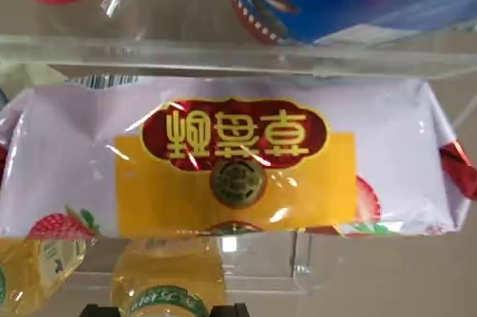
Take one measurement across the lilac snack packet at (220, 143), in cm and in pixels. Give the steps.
Real size ≈ 5.4 cm
Edges: (220, 79), (222, 234)
Size in the image = √((222 - 220)² + (234 - 79)²) = 155 px
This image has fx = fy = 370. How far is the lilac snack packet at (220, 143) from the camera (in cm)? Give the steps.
Depth = focal length · real size / size in the image = 370 · 5.4 / 155 = 12.9 cm
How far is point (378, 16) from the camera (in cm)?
7.7
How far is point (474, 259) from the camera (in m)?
0.32
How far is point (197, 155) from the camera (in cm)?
12.3
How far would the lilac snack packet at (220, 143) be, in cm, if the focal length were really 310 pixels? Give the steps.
Depth = focal length · real size / size in the image = 310 · 5.4 / 155 = 10.8 cm
